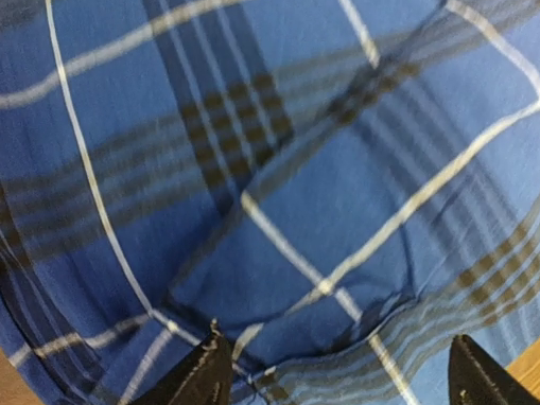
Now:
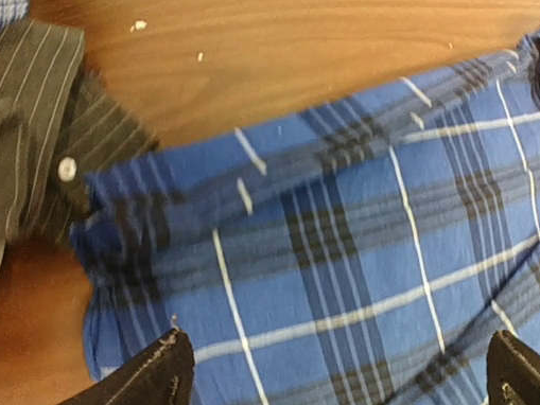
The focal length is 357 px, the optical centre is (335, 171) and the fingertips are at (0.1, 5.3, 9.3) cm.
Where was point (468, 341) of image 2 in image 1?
[415, 47]
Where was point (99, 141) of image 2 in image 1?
out of view
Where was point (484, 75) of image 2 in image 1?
out of view
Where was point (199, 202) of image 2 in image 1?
out of view
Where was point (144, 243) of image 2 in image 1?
out of view
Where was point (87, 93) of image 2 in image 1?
out of view
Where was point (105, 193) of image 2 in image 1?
out of view
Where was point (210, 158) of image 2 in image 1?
out of view
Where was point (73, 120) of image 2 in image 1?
out of view
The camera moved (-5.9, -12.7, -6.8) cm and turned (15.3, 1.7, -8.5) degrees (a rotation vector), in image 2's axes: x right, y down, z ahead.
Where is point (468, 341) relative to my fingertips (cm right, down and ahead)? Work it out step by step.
In image 1: (415, 47)
Lens distortion: too large to triangulate
Depth by eye ≈ 21.9 cm
Right of the camera ≈ 9.3 cm
Down from the camera ≈ 12.0 cm
Offset = (right, down, depth) - fingertips = (9.3, 12.0, 21.9) - (0.1, 5.3, 9.3) = (9.2, 6.7, 12.6) cm
Would closing now pinch that exact spot? no
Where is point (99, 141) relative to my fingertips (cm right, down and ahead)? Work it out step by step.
In image 1: out of view, so can't triangulate
Depth by eye ≈ 18.6 cm
Right of the camera ≈ -14.5 cm
Down from the camera ≈ -1.8 cm
Offset = (right, down, depth) - fingertips = (-14.5, -1.8, 18.6) - (0.1, 5.3, 9.3) = (-14.6, -7.1, 9.3) cm
Would closing now pinch that exact spot? no
